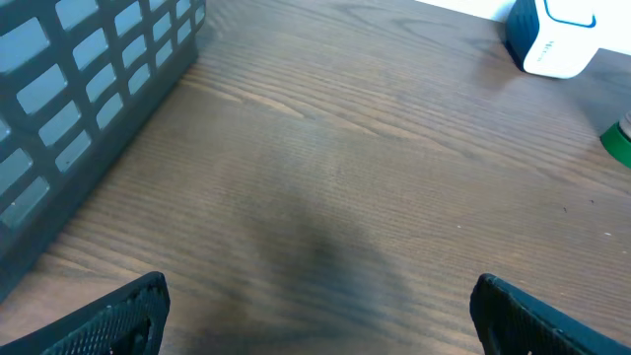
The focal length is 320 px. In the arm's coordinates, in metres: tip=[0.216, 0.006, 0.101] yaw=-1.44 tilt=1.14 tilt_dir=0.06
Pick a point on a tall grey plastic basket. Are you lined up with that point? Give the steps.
Tall grey plastic basket: pixel (97, 54)
Spot straight below the gripper: below the picture
Error right in the picture ≈ -0.118 m
Error up in the picture ≈ 0.124 m
Picture right, in the arm's axes = (cos(yaw), sin(yaw)) = (cos(-1.44), sin(-1.44)) = (0.130, -0.991)
Picture up, in the arm's axes = (-sin(yaw), cos(yaw)) = (0.991, 0.130)
Move = error right × picture right + error up × picture up = -0.118 × (0.130, -0.991) + 0.124 × (0.991, 0.130) = (0.108, 0.133) m
Target = tip + move = (0.216, 0.006) + (0.108, 0.133) = (0.324, 0.139) m
Length of the move = √(0.108² + 0.133²) = 0.171 m
Lined up (within 0.02 m)? 0.171 ≥ 0.02, so no
